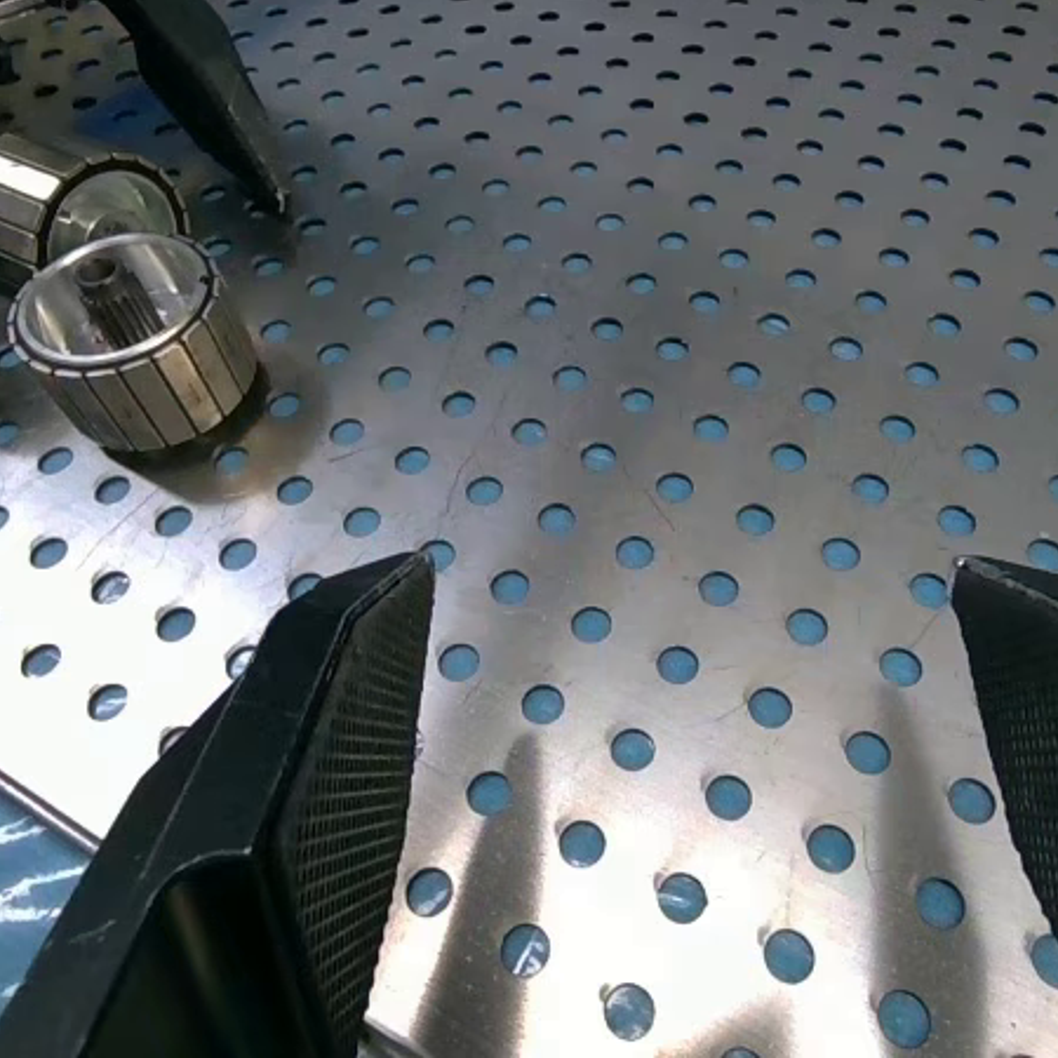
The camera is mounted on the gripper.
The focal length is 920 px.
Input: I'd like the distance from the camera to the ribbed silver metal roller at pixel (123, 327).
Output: 17 centimeters.
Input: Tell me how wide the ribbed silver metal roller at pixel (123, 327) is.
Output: 3 centimeters.
